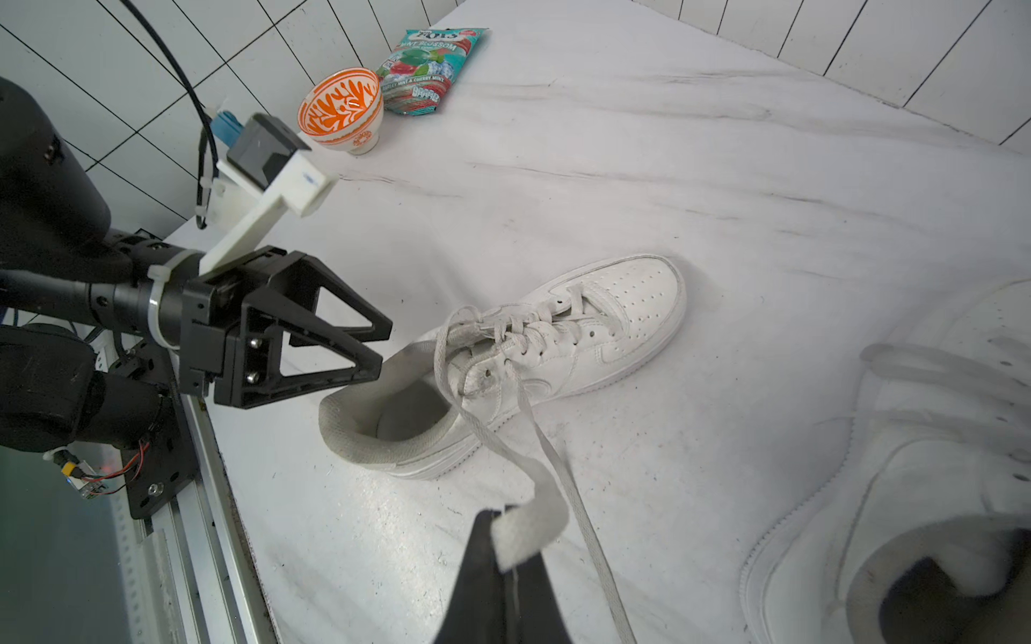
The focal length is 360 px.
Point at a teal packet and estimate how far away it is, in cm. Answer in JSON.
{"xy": [420, 70], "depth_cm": 48.6}
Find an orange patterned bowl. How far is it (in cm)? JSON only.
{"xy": [341, 108], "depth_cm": 49.4}
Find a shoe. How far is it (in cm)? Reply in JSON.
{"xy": [925, 497], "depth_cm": 16.5}
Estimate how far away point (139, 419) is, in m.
0.369
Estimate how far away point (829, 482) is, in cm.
24.0
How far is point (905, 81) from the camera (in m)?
0.339
